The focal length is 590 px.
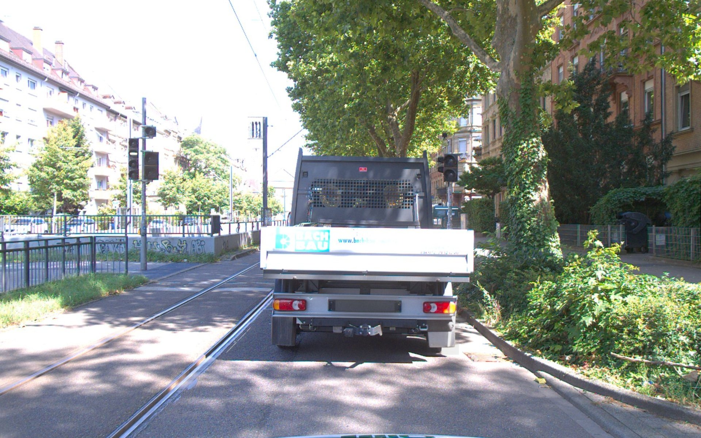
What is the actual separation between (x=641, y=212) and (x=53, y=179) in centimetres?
4137

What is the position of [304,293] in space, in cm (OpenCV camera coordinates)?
(-54, 78, 614)

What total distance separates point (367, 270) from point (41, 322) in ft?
17.5

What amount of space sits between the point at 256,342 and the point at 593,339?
3801mm

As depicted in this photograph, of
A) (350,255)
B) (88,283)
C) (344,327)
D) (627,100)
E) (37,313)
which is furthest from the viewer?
(627,100)

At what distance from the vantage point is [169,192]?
7487 centimetres

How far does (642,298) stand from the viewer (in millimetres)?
5837

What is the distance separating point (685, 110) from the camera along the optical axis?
27228mm

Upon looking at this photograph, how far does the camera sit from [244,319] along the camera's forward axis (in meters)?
8.69

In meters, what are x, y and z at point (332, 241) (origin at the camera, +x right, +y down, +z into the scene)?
(-0.23, 0.24, 5.72)

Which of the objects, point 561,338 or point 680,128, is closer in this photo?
point 561,338

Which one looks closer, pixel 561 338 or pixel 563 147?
pixel 561 338

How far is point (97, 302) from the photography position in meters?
10.3

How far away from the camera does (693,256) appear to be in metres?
15.8

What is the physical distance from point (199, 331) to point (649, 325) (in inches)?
211

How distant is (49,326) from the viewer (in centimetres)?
806

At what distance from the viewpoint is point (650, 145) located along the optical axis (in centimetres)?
2521

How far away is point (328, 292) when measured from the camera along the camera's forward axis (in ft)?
23.0

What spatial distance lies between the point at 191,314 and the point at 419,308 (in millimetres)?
4401

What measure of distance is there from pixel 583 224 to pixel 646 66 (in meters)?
15.6

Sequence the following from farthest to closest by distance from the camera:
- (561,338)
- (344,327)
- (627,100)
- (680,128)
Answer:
(627,100) > (680,128) > (344,327) > (561,338)

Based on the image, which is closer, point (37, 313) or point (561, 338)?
point (561, 338)

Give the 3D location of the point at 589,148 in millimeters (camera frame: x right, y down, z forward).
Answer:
(9624, -2618, 24276)
